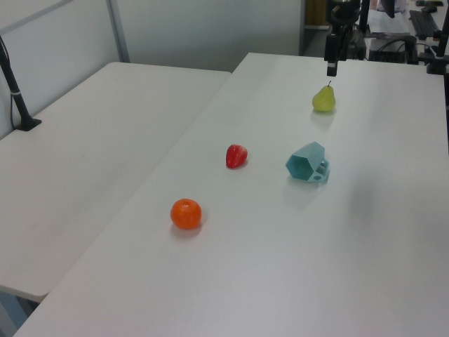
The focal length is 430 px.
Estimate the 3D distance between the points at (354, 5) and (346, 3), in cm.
1.7
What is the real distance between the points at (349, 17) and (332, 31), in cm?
4.4
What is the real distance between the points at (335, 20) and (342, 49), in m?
0.065
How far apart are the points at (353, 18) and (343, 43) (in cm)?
5.6
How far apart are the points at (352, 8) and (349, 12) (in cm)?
1.0
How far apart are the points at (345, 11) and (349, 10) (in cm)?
0.8
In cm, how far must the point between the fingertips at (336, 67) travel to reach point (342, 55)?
4.6
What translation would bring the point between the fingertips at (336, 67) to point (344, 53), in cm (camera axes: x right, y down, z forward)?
2.3, -4.0, 1.6
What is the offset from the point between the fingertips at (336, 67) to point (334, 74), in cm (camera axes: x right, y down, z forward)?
-1.4, 2.4, -4.2
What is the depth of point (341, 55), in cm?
105.0
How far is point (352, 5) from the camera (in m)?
0.905
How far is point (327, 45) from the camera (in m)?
0.934
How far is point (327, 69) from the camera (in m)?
0.980
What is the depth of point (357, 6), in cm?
91.3
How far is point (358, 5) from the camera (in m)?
0.918
